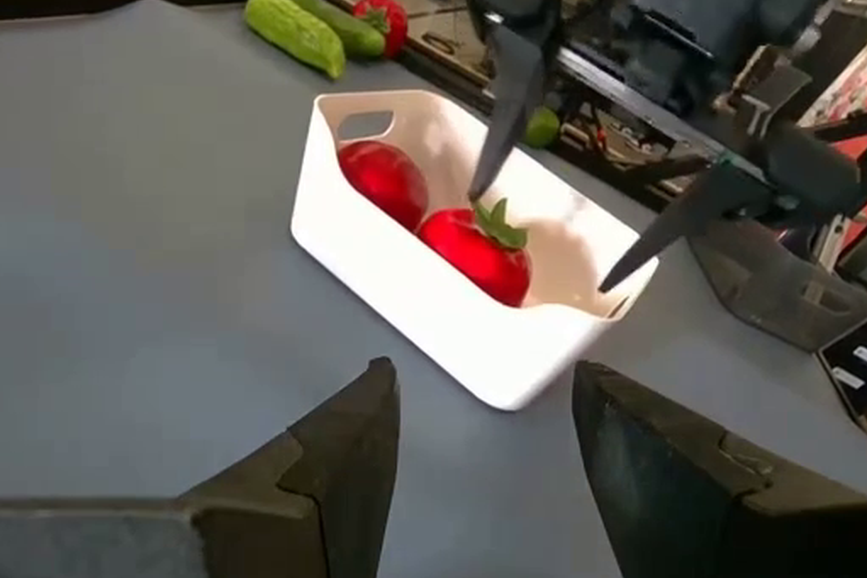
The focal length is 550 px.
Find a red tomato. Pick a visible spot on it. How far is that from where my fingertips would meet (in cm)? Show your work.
Where the fingertips would meet: pixel (490, 385), depth ≈ 11.0 cm
Red tomato: pixel (379, 170), depth ≈ 30.5 cm
Ahead = object depth - fingertip depth = 30.5 - 11.0 = 19.5 cm
Right of the fingertips ≈ -4.3 cm
Down from the fingertips ≈ -8.5 cm
Distance = √(ahead² + right² + down²) = √(19.5² + (-4.3)² + (-8.5)²) = 21.7 cm
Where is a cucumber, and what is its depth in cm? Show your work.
Position in the image: (292, 29)
Edge pixels: (285, 50), (310, 14)
Span in pixels = √((310 - 285)² + (50 - 14)²) = 44 px
Physical span ≈ 4.3 cm
Depth = focal length · physical span / span in pixels = 550 · 4.3 / 44 = 53.8 cm
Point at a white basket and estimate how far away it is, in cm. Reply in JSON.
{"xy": [504, 348], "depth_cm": 26.6}
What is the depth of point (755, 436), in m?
0.37
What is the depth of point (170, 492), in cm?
18.4
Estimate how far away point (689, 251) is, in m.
0.63
